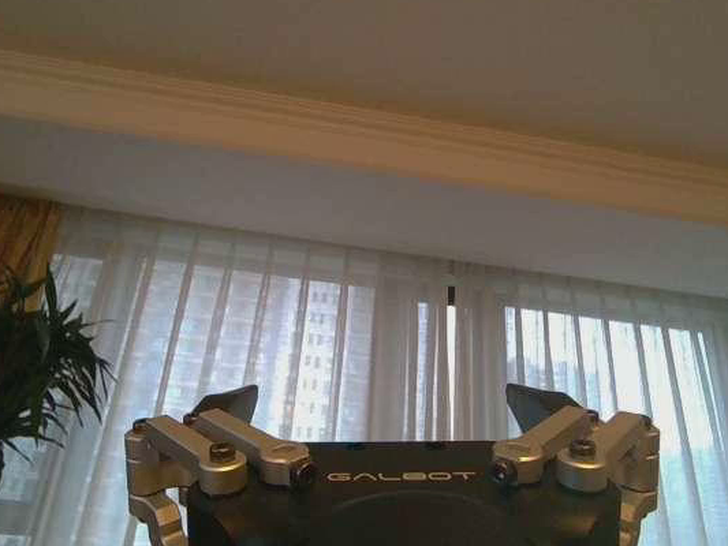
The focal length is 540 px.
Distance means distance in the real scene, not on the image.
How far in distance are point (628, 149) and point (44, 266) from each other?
244.7 centimetres

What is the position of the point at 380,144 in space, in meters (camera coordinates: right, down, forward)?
(0.055, -0.460, 1.912)

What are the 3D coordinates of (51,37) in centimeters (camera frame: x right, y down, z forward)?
(-102.0, -76.8, 171.5)

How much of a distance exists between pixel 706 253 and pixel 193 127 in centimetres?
209.1

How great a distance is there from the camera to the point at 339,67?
1.752m

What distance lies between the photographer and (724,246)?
85.55 inches

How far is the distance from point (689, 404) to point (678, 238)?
3.357 feet

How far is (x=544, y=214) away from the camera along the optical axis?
2.082m

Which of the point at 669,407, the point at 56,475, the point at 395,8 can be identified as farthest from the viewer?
the point at 669,407

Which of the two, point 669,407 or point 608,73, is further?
point 669,407

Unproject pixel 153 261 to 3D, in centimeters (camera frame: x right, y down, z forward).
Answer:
(-100.3, -5.6, 253.0)

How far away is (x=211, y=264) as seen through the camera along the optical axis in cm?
256.5

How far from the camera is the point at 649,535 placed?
2.278m

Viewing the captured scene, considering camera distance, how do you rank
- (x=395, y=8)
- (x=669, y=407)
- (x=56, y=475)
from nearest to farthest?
(x=395, y=8) < (x=56, y=475) < (x=669, y=407)

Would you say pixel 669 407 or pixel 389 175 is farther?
pixel 669 407

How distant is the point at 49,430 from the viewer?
84.38 inches

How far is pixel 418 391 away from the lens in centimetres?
251.4

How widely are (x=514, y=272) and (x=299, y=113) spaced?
4.922 feet

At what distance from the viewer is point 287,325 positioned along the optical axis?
8.249 feet

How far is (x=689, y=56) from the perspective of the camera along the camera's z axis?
159.9 centimetres

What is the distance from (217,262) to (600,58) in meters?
1.809

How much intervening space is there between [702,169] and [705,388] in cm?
125.7
